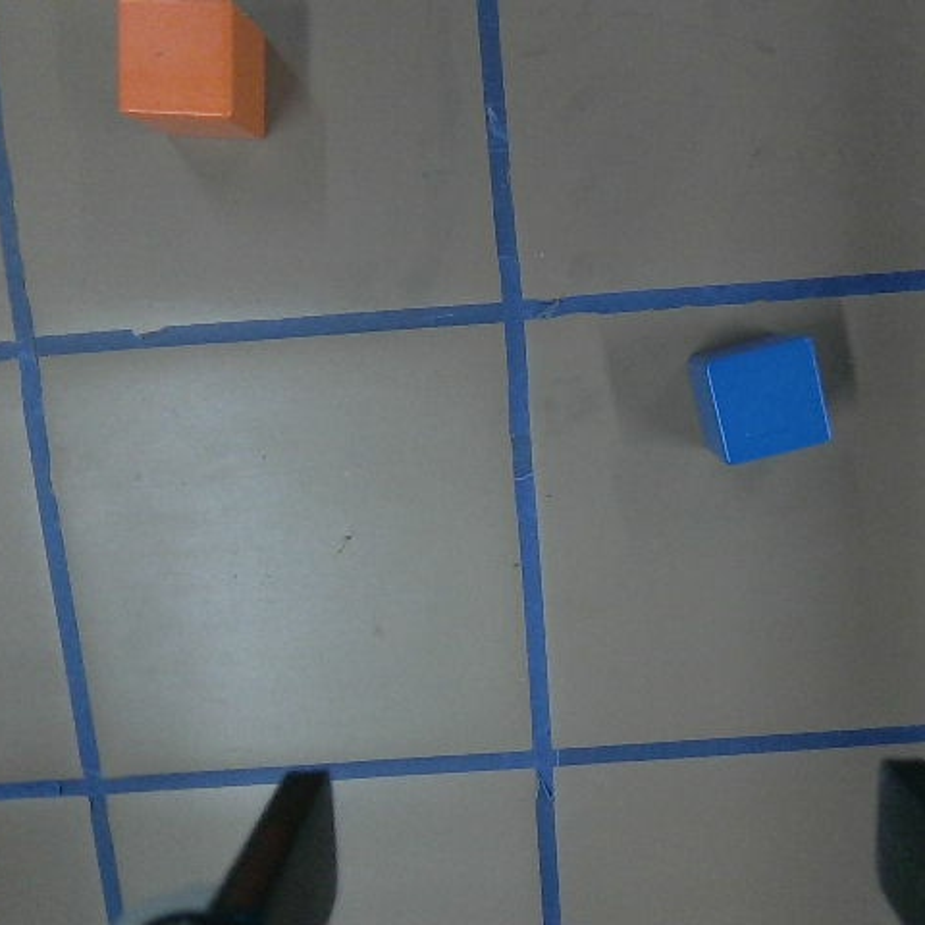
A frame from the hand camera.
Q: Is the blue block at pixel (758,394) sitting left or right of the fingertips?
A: The blue block at pixel (758,394)? right.
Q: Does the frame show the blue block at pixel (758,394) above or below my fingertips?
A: The blue block at pixel (758,394) appears above the fingertips in the frame.
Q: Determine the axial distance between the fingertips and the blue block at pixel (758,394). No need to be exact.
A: That'd be 10 in.
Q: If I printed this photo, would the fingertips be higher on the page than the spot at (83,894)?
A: Yes.
